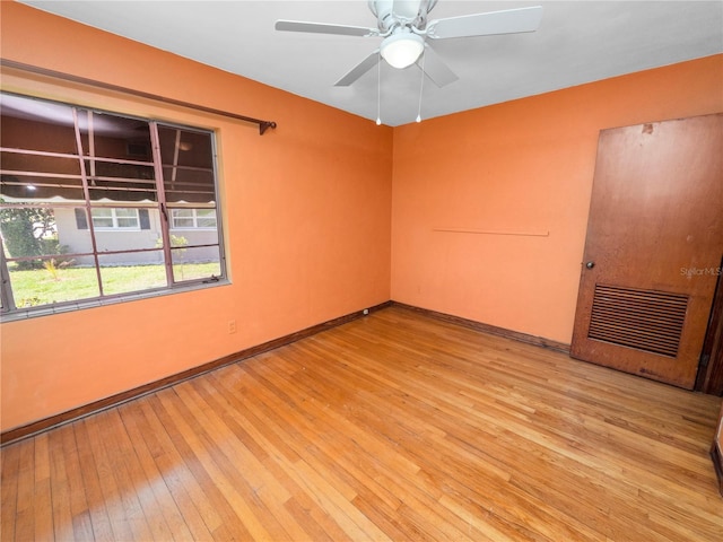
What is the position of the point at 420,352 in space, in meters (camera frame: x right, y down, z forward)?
(0.61, 0.84, 3.07)

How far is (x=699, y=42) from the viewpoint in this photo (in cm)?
202

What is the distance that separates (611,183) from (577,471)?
2.28m

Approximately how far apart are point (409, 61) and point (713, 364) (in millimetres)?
3171

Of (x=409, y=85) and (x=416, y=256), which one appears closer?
(x=409, y=85)

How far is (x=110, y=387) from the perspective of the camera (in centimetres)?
219

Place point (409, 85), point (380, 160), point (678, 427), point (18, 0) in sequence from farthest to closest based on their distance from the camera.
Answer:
point (380, 160), point (409, 85), point (678, 427), point (18, 0)

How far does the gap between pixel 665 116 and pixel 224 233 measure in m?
3.81

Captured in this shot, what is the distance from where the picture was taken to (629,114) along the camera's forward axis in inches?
99.3

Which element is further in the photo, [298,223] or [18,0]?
[298,223]

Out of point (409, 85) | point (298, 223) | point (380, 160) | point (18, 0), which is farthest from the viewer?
point (380, 160)

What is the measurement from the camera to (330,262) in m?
3.60

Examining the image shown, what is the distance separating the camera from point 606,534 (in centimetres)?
135

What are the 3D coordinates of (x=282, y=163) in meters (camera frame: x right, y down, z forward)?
(-0.78, -1.08, 2.97)

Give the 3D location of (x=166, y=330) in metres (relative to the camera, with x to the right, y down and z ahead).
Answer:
(-1.58, 0.48, 2.42)

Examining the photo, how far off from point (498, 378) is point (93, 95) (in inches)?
145

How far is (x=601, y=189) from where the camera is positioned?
2.62 metres

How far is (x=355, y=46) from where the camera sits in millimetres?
2104

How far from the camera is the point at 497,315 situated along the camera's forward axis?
11.4 ft

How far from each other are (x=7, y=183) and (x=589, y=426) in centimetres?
402

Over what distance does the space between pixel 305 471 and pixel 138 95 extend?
2706 millimetres

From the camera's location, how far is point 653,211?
7.93 ft

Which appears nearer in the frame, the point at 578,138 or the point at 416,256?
the point at 578,138
